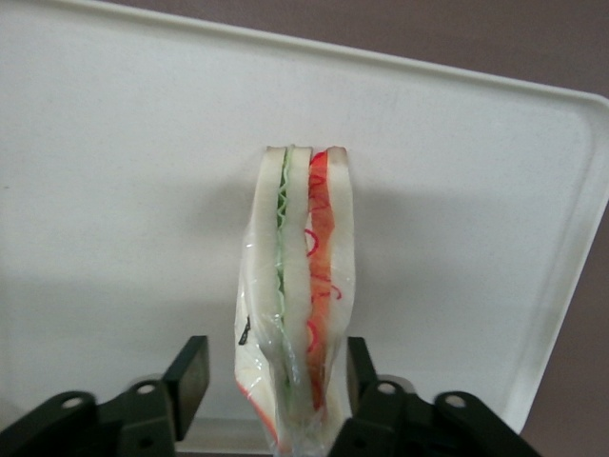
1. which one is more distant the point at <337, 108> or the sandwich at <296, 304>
the point at <337, 108>
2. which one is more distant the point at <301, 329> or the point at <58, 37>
the point at <58, 37>
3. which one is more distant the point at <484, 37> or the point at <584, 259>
the point at <584, 259>
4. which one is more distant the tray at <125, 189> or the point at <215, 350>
the point at <215, 350>
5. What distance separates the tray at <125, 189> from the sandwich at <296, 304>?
roughly 12.3 cm
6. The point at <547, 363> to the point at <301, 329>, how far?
roughly 22.6 cm
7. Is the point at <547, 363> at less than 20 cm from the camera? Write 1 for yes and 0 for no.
0
